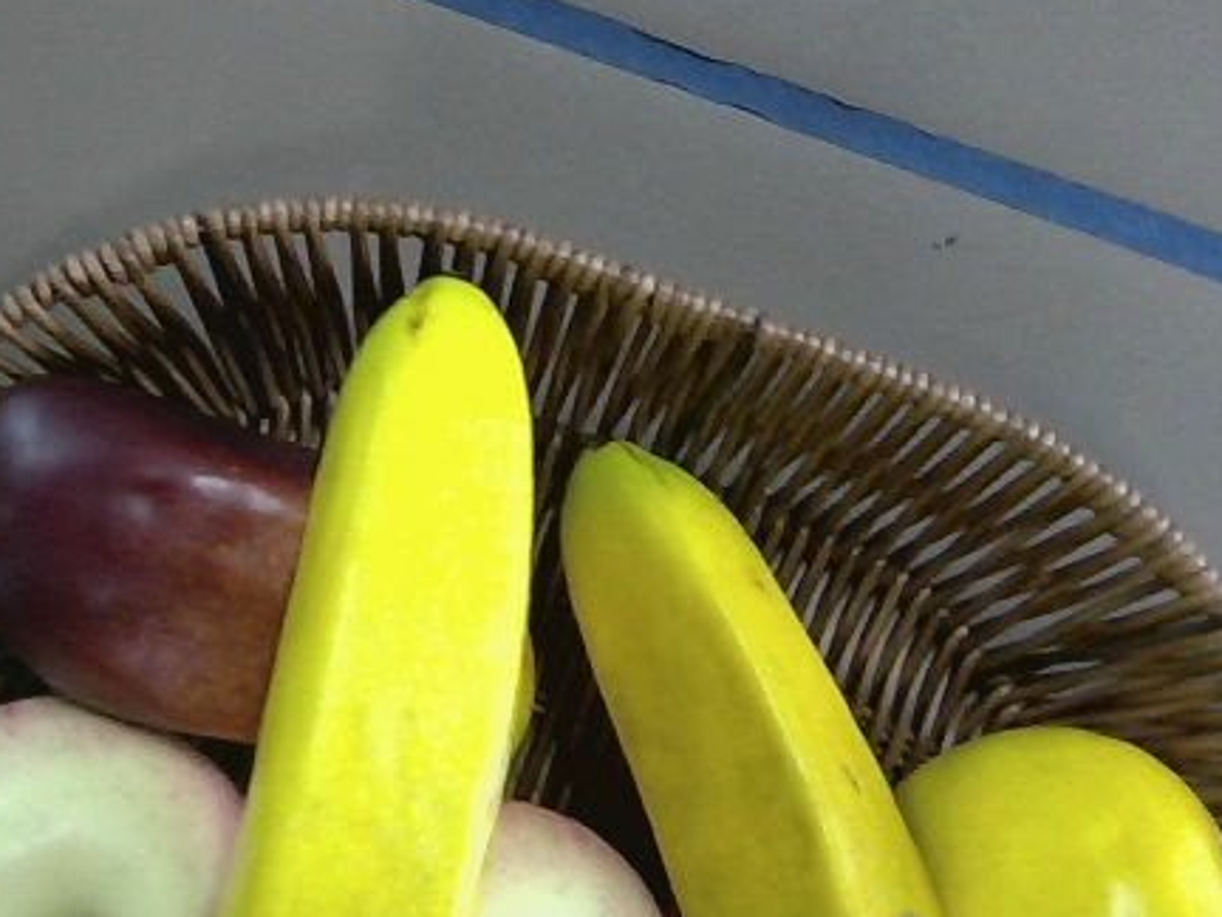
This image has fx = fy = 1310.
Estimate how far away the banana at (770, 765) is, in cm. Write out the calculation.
Actual span ≈ 3.9 cm
Edges: (646, 806), (864, 736)
Apparent span = √((864 − 646)² + (806 − 736)²) = 229 px
Distance from the camera = focal length × actual span / apparent span = 1310 × 3.9 / 229 = 22.3 cm
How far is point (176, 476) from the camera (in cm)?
23.6
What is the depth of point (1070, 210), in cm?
29.3
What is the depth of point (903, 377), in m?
0.25
